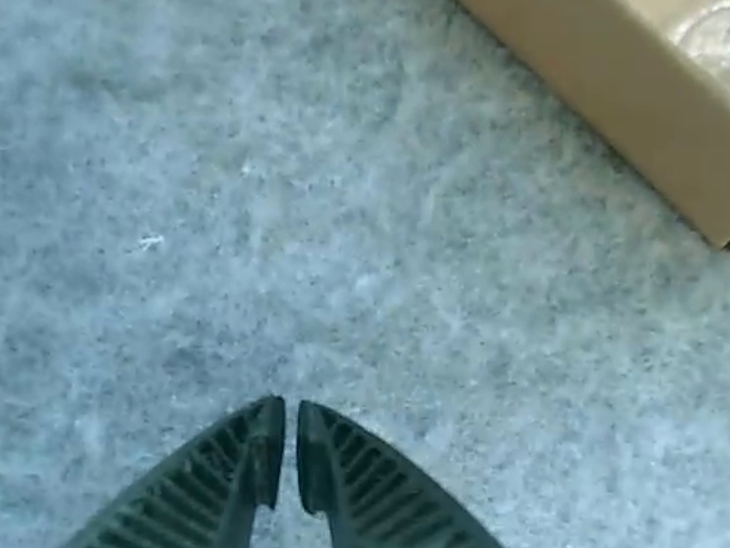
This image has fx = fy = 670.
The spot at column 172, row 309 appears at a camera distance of fifteen centimetres.
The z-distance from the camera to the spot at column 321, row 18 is sixteen centimetres.
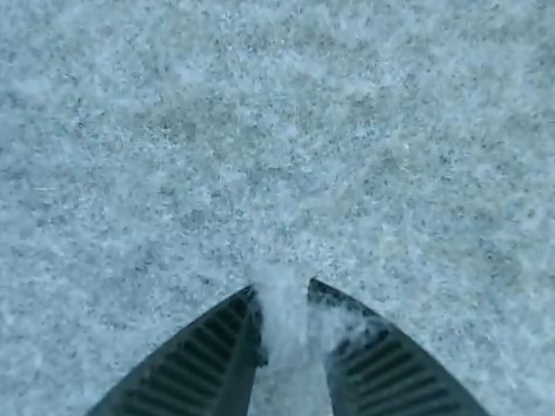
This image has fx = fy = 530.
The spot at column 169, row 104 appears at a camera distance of fourteen centimetres.
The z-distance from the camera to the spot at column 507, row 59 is fourteen centimetres.
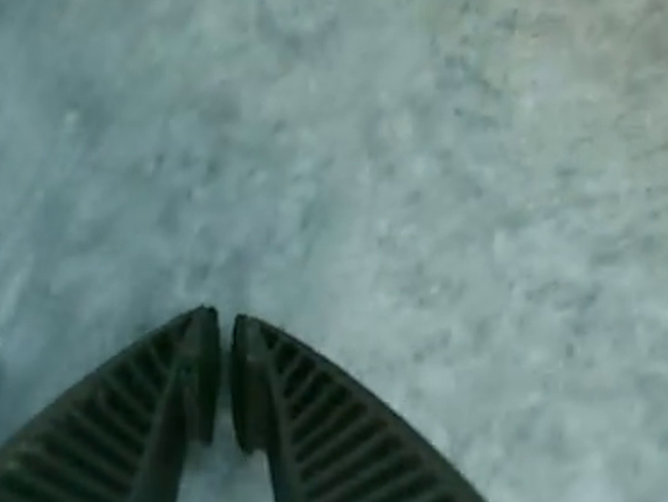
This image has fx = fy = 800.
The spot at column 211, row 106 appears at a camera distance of thirteen centimetres.
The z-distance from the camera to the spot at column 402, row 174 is thirteen centimetres.
